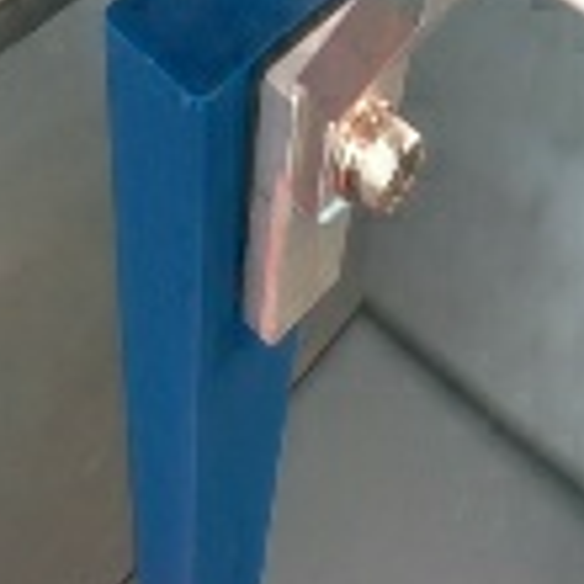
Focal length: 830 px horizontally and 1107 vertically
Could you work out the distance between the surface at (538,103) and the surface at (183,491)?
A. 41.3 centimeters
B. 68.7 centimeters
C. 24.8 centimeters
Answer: A
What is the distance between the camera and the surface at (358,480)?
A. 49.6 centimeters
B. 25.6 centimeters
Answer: A
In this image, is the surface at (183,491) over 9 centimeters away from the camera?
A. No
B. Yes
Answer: B
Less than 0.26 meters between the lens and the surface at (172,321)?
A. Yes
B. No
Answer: A
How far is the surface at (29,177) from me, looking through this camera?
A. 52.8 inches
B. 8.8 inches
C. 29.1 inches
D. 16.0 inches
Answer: D
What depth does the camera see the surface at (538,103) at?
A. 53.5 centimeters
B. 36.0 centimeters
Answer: A
